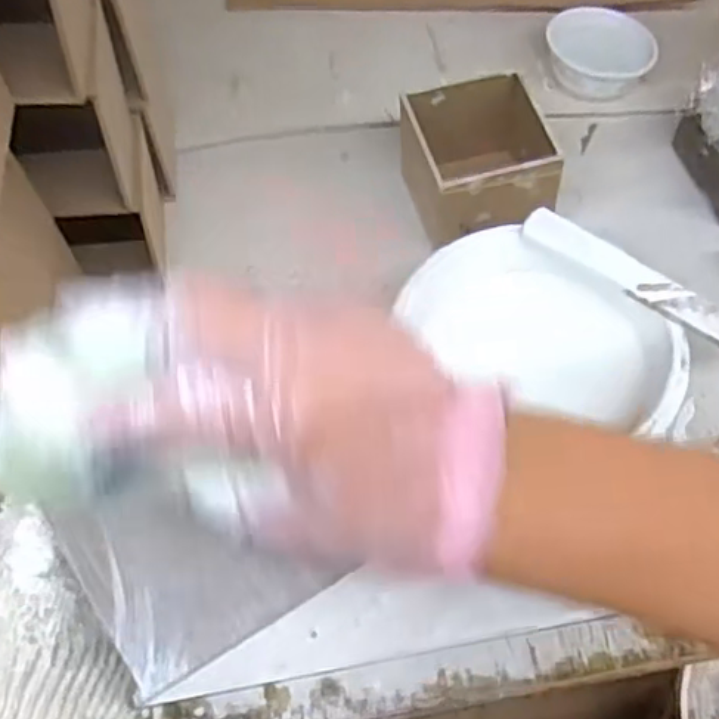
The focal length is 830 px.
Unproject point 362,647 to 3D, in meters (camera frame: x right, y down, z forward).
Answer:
(0.003, 0.204, 0.582)

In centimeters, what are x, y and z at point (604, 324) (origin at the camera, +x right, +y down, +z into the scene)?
(19.9, -2.9, 65.5)

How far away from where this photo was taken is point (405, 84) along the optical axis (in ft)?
2.857

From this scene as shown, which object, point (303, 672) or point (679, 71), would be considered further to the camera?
point (679, 71)

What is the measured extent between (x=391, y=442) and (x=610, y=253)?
1.518 feet

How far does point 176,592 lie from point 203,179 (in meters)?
0.616

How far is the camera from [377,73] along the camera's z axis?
2.882ft

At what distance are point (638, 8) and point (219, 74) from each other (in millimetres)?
468

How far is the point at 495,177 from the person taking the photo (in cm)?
68.1

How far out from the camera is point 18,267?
0.542 m

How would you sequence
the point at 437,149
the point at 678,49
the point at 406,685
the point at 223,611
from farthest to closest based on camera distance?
the point at 678,49 → the point at 437,149 → the point at 406,685 → the point at 223,611

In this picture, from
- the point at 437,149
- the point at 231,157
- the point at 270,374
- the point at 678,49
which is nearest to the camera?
the point at 270,374

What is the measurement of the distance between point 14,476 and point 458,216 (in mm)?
532

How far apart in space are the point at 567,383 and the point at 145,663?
47.7 centimetres

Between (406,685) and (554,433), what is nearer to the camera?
(554,433)

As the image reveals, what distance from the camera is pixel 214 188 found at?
2.706 feet

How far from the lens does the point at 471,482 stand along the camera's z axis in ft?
0.791

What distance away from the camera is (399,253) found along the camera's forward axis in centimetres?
78.0

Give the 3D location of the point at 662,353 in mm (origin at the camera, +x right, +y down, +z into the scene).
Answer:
(241, -5, 637)

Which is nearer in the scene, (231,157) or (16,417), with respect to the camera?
(16,417)

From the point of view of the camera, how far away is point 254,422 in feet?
0.739

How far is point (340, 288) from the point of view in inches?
30.11

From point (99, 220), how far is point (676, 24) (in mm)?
695
